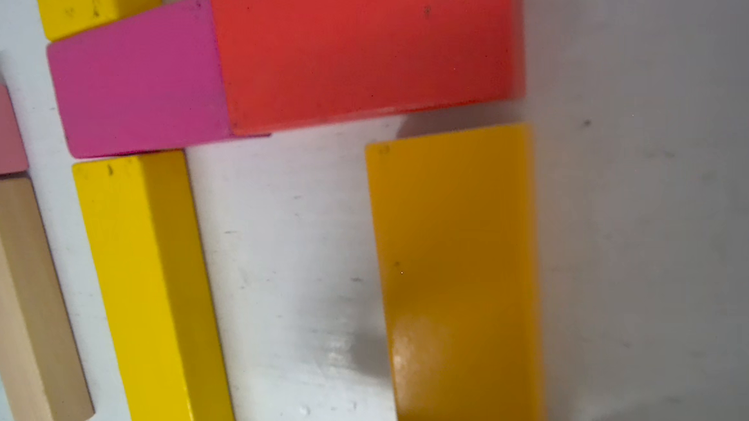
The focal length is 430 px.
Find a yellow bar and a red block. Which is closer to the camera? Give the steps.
Yellow bar: at (134, 191), depth: about 11.3 cm
Red block: at (374, 24), depth: about 7.5 cm
Comparison: 7.5 < 11.3
Closer to the camera: red block
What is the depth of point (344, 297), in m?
0.109
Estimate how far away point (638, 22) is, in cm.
7.2
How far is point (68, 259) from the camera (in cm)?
15.7
